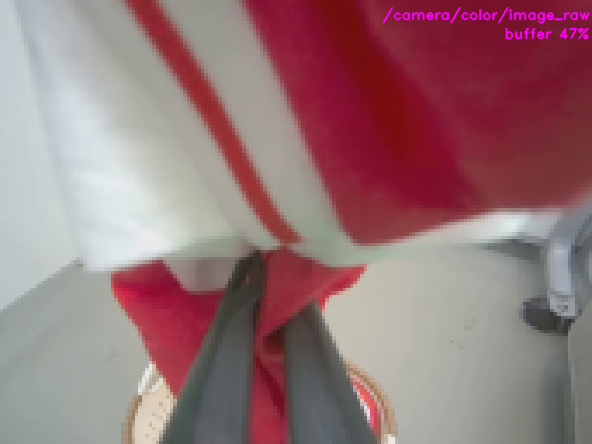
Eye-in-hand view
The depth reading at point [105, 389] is 50.7 cm.
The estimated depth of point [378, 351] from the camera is 57.5 cm.
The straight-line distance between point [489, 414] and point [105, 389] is 64.7 cm.
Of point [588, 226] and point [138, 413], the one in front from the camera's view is point [138, 413].
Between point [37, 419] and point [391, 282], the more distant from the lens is point [391, 282].
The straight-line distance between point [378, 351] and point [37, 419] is 62.1 cm.
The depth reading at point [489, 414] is 49.6 cm.
